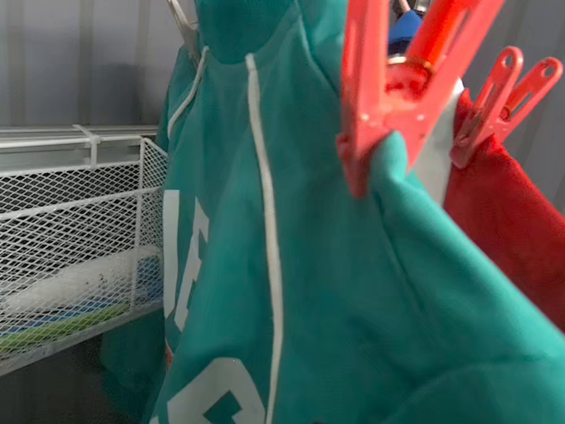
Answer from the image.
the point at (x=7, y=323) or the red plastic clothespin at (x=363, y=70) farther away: The point at (x=7, y=323).
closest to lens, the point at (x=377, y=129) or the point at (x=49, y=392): The point at (x=377, y=129).
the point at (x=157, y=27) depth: 39.3 centimetres.
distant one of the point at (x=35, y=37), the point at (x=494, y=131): The point at (x=35, y=37).
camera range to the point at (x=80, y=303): 30.9 centimetres.
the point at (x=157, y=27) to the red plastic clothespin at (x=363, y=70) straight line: 36.3 centimetres.
